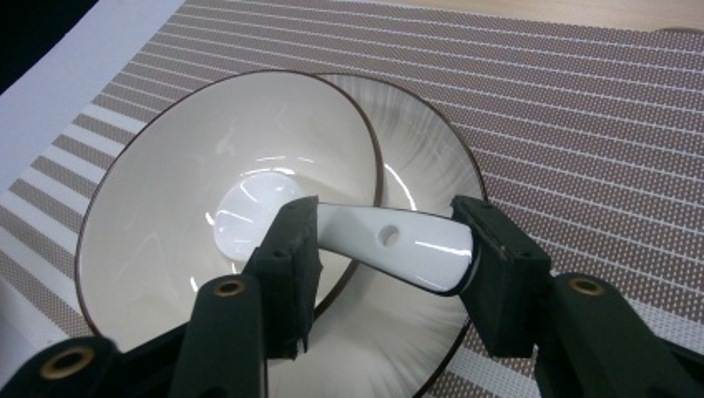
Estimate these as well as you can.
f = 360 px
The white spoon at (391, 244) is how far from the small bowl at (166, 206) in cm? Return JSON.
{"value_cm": 12.1}
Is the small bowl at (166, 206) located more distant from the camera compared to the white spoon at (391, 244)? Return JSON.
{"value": true}
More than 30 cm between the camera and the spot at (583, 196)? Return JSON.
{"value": false}
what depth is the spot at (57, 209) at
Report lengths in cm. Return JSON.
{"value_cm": 25.0}
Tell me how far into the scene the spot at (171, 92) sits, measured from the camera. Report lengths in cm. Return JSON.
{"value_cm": 28.2}
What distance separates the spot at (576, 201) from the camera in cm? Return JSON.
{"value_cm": 16.7}
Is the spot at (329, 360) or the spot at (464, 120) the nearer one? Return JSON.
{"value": "spot at (329, 360)"}
